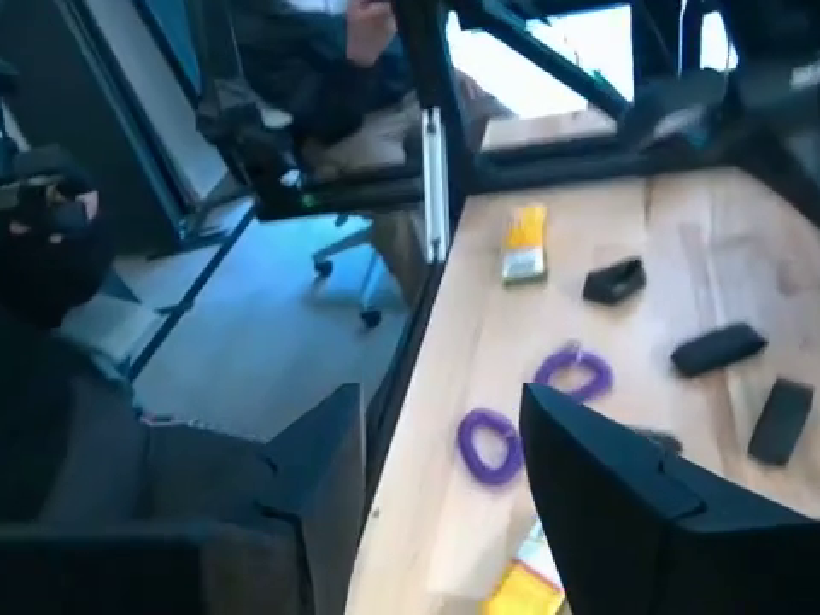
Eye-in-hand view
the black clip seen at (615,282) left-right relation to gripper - right
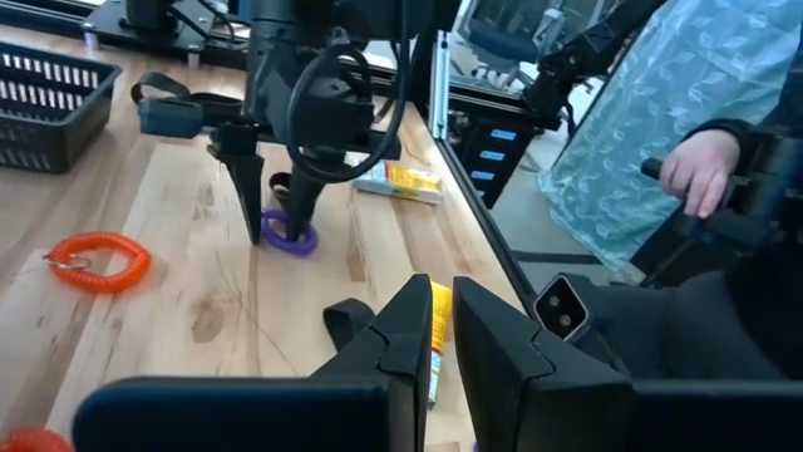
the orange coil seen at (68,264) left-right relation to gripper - left
